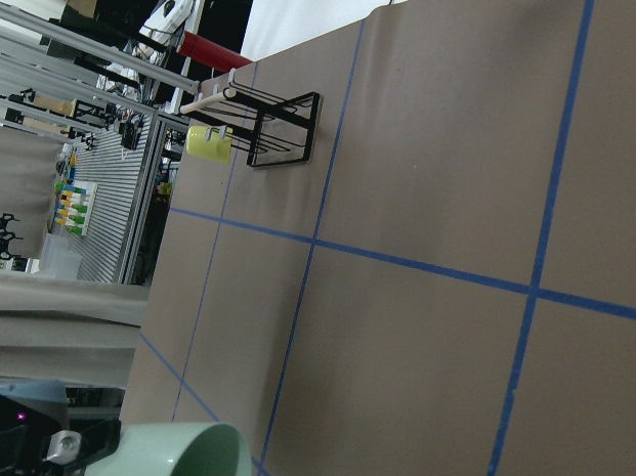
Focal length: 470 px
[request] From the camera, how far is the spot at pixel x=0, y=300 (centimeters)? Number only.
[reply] 167.2
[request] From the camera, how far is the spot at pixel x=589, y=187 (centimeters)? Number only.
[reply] 44.9
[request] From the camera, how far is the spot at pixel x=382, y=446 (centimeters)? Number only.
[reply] 59.9
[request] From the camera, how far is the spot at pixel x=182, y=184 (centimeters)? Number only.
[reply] 140.7
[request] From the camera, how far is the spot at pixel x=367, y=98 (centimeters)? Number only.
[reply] 75.7
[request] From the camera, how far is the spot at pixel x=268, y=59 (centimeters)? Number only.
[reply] 108.7
